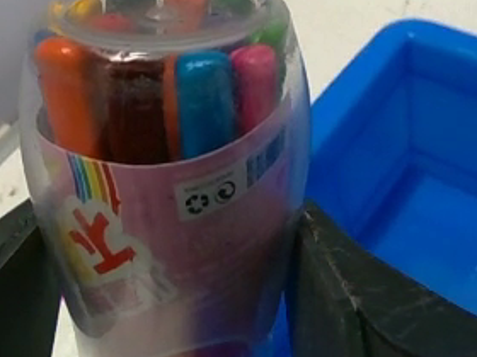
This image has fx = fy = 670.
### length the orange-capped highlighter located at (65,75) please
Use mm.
18 mm.

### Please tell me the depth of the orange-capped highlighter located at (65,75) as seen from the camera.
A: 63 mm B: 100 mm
B

